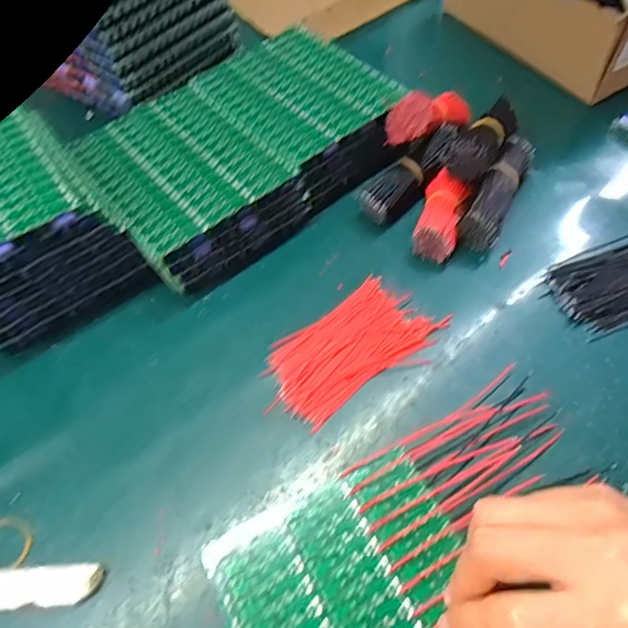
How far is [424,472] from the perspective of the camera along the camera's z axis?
290mm

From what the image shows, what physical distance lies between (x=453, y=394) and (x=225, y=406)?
0.148m

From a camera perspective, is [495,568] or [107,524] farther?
[107,524]

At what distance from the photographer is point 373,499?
11.11 inches

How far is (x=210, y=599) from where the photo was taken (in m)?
0.268

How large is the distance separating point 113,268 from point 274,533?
221 mm

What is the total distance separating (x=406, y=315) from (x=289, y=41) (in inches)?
11.26

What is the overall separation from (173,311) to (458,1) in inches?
17.26

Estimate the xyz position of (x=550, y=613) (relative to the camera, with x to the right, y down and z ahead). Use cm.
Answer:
(9.0, 11.4, 19.3)

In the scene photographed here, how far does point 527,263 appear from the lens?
1.244 feet

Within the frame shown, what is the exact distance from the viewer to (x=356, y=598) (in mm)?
256

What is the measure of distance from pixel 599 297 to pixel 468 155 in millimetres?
136

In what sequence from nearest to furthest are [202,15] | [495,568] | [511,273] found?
[495,568] < [511,273] < [202,15]

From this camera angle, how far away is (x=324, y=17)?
56.7 centimetres

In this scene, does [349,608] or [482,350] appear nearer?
[349,608]

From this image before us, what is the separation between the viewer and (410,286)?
0.369 m

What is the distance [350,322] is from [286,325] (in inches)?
1.77

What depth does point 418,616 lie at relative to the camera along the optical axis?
25.0 cm

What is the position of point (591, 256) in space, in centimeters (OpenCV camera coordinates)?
(20.4, -4.2, 37.3)

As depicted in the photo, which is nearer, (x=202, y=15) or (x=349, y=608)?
(x=349, y=608)

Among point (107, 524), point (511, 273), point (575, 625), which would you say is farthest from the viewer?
point (511, 273)

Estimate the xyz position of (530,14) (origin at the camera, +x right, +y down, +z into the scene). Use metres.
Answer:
(0.199, -0.276, 0.466)

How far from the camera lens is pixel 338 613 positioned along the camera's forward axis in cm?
25.3
